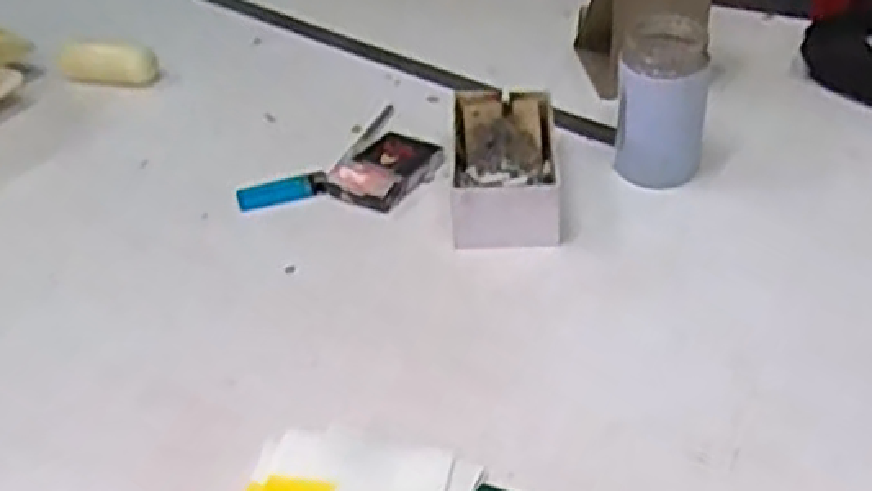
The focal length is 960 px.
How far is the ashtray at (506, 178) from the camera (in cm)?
84.6
